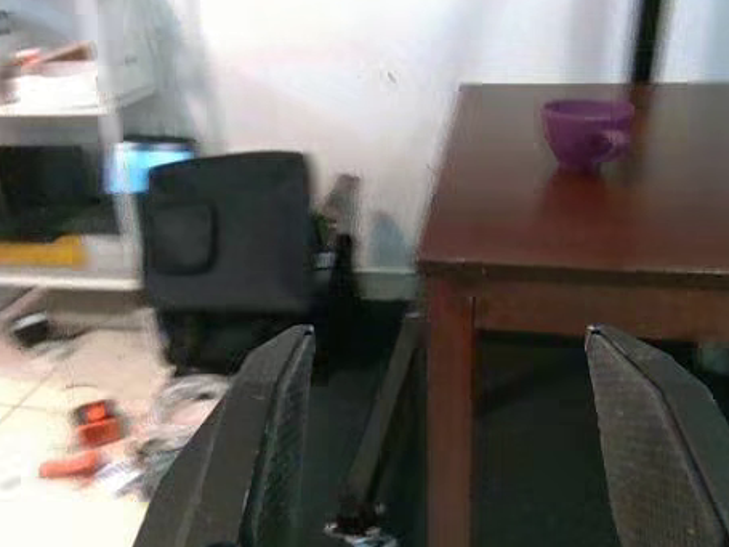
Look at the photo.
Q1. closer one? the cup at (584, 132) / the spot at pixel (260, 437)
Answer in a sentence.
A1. I'd say the spot at pixel (260, 437).

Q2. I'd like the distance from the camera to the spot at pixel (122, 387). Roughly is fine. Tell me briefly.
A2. Approximately 1386 mm.

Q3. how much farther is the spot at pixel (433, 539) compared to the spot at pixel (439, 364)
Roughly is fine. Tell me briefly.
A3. About 115 mm further away.

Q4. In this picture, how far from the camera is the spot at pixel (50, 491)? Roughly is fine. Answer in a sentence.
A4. Its depth is about 1140 mm.

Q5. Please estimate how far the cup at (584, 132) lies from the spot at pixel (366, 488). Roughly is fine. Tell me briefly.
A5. Estimated: 586 mm.

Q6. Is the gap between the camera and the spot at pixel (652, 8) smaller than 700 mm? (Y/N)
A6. N

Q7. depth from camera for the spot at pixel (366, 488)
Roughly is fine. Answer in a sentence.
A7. It's roughly 936 mm from the lens.

